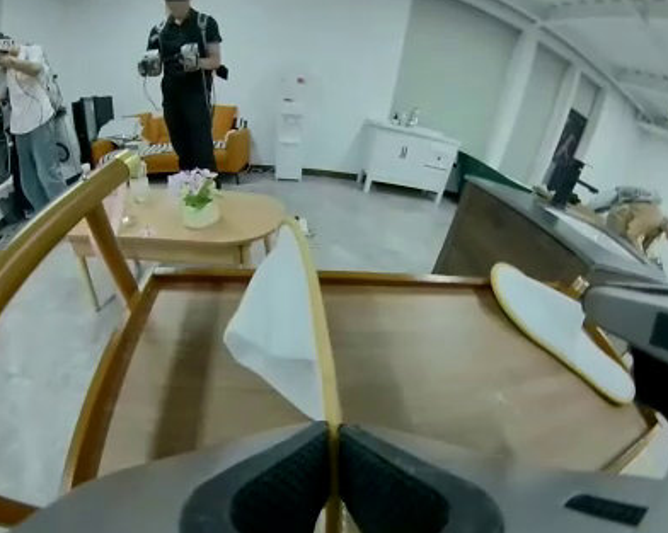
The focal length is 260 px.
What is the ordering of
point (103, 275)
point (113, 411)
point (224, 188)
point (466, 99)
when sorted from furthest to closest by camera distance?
point (466, 99)
point (224, 188)
point (103, 275)
point (113, 411)

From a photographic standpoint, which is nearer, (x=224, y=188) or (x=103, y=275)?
(x=103, y=275)

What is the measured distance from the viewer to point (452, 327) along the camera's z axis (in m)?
0.28

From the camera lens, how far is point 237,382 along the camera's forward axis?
0.20 metres

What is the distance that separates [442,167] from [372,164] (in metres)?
0.82

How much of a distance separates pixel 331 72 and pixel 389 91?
26.33 inches

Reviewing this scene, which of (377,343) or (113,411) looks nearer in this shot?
(113,411)

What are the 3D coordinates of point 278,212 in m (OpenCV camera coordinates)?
(-0.217, -0.219, 1.008)

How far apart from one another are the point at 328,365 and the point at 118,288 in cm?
24.6

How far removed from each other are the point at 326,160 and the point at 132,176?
3074 millimetres

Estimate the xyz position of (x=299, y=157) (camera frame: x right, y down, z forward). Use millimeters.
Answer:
(-377, -1207, 2762)

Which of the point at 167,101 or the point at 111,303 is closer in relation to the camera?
the point at 111,303

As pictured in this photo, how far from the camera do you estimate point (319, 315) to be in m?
0.14

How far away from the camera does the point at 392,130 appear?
254.1 centimetres

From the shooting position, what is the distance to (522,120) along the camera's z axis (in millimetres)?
2941

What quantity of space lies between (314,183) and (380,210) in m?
0.87

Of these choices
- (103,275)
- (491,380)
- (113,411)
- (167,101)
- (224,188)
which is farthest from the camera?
(224,188)

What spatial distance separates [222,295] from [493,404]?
0.998 ft

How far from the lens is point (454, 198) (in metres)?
3.36

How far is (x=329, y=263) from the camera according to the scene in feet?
5.23

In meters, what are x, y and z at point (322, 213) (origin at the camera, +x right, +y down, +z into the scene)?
(-0.094, -0.456, 2.212)

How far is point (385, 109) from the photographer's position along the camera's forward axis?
2781mm

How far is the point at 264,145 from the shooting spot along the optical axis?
2.90 meters
